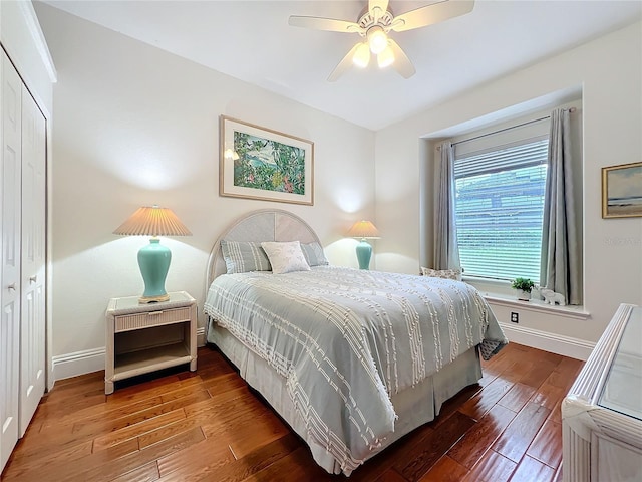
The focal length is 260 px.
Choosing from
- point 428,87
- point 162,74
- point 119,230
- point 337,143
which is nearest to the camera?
point 119,230

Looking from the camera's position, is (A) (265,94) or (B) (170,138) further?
(A) (265,94)

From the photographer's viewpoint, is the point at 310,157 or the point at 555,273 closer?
the point at 555,273

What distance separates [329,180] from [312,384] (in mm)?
3016

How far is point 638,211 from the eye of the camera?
7.05 feet

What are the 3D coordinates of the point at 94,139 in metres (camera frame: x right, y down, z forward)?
(-1.85, -0.83, 2.15)

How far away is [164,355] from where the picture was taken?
2.16 metres

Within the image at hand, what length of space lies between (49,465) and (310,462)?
1.24 metres

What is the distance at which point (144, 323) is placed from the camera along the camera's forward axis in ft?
6.40

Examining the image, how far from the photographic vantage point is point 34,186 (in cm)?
165

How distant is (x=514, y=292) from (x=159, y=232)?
3.81 m

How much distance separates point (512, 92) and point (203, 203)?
3.46 m

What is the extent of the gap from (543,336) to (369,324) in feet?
8.08

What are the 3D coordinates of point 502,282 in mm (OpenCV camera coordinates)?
(2261, 520, 3291)

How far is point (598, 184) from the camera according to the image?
2.35 metres

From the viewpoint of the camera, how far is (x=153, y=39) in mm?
2338

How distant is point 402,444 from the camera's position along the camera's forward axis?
140cm

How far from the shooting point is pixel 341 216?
12.8ft

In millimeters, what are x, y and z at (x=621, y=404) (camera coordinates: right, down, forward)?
(550, 298, 483)

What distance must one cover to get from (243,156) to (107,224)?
1413mm

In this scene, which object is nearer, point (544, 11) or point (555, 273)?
point (544, 11)

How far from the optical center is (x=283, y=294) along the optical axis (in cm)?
163

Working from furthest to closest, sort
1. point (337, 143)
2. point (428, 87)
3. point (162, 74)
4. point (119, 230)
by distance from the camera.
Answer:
point (337, 143) > point (428, 87) > point (162, 74) > point (119, 230)
